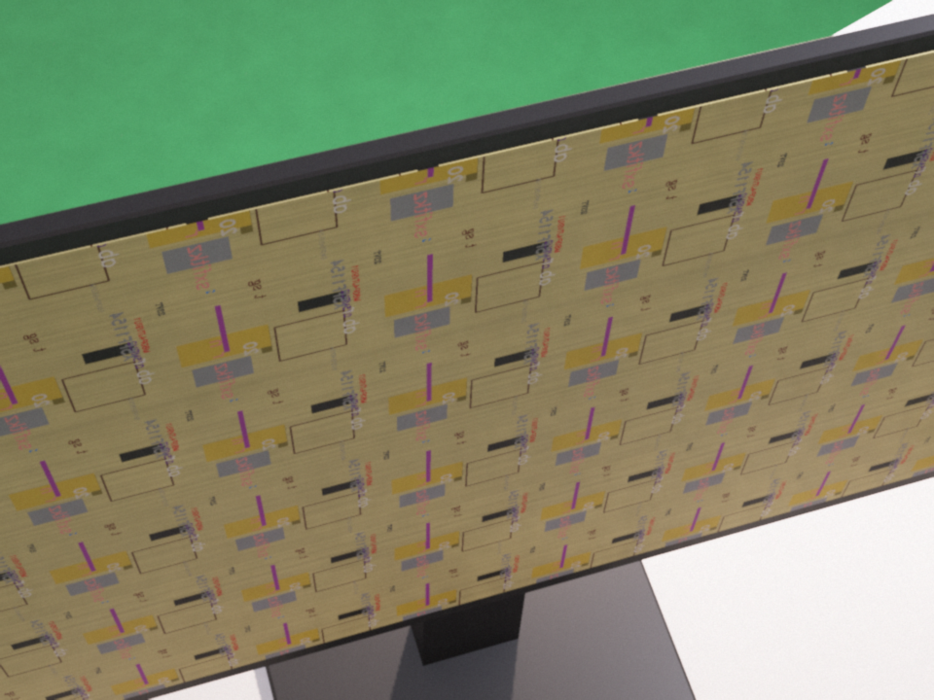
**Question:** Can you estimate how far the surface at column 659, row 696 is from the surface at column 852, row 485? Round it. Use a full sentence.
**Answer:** Between the surface at column 852, row 485 and the surface at column 659, row 696, the distance is 0.16 m.

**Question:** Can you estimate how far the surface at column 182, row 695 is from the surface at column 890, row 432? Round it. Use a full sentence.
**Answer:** Between the surface at column 890, row 432 and the surface at column 182, row 695, the distance is 0.40 m.

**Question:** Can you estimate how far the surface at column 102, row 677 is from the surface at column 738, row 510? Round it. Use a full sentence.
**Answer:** Between the surface at column 738, row 510 and the surface at column 102, row 677, the distance is 0.31 m.

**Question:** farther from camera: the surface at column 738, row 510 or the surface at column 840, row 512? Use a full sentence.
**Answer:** Comparing how far the surface at column 738, row 510 and the surface at column 840, row 512 are from the camera, the farther is the surface at column 840, row 512.

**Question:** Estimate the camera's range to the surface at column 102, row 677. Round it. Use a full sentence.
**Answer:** The range from the camera to the surface at column 102, row 677 is 0.70 m.

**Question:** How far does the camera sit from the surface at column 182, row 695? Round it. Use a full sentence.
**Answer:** Along the camera's viewing axis, the surface at column 182, row 695 is 0.85 m out.

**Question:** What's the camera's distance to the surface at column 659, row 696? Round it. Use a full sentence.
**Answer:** The surface at column 659, row 696 sits 0.84 m from the camera.

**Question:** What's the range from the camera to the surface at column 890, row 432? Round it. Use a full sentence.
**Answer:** In camera coordinates, the surface at column 890, row 432 has a depth of 0.74 m.

